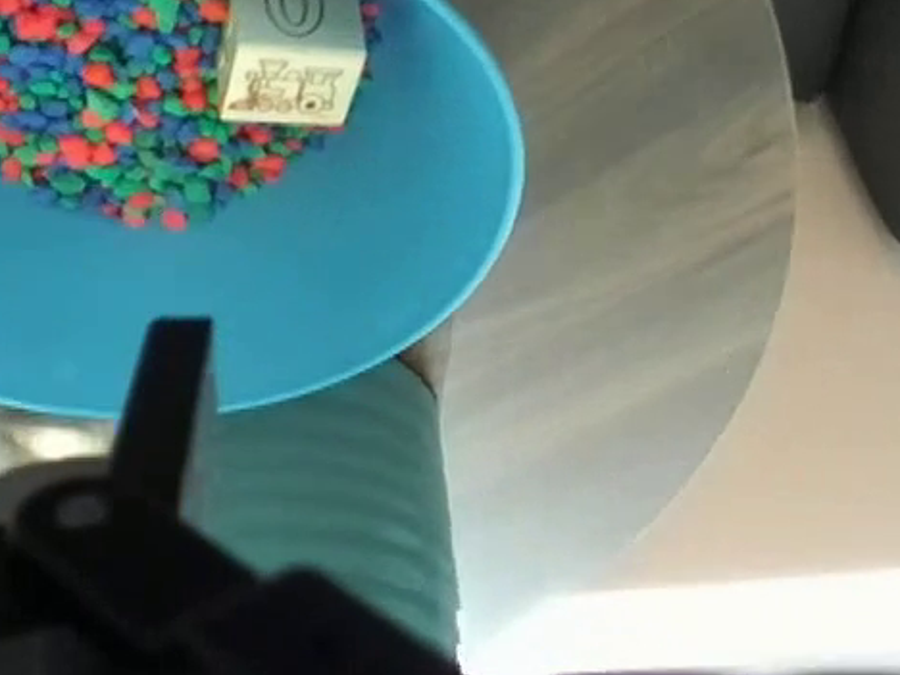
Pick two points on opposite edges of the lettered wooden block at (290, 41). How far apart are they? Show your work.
Real span: about 3.3 cm
Endpoints: (223, 36), (366, 47)
Span in the image = sqrt((366 - 223)^2 + (47 - 36)^2) = 143 px
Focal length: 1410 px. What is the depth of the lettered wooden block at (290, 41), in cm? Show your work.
Distance = focal length * real span / span in the image = 1410 * 3.3 / 143 = 32.5 cm
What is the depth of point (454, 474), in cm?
54.8
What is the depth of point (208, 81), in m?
0.355
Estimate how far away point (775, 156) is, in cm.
42.2
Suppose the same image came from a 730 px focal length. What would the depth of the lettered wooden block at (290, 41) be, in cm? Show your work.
Distance = focal length * real span / span in the image = 730 * 3.3 / 143 = 16.8 cm
